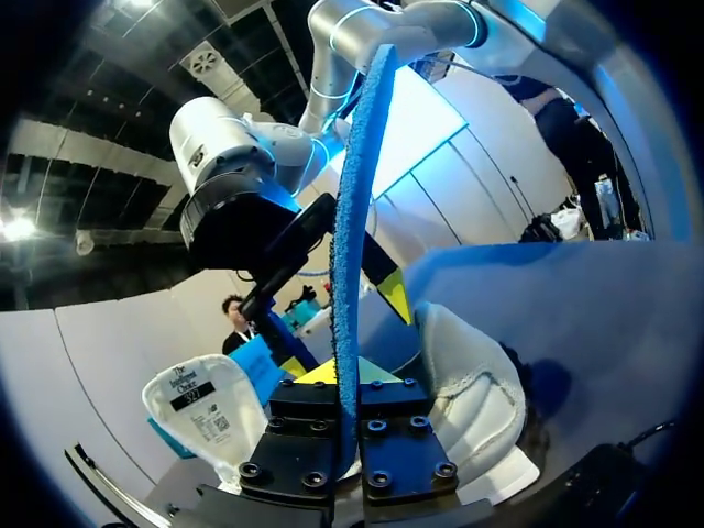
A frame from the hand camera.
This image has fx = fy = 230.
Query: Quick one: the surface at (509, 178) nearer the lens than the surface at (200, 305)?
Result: Yes.
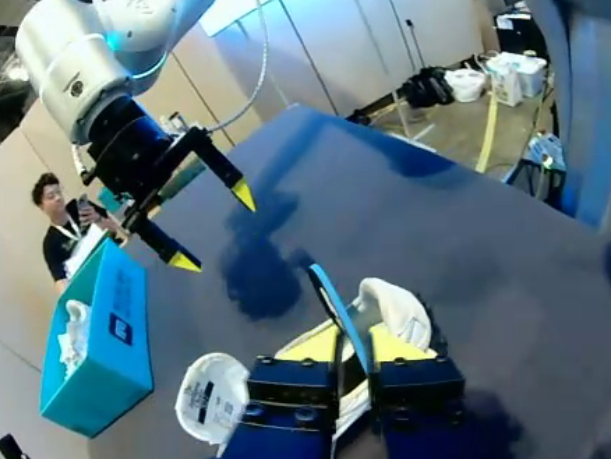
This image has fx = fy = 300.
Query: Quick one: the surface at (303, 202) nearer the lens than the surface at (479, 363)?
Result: No.
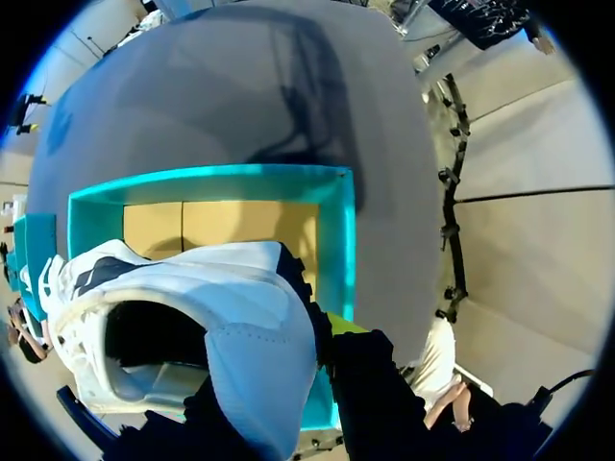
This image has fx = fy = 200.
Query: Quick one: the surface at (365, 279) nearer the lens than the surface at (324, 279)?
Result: No.
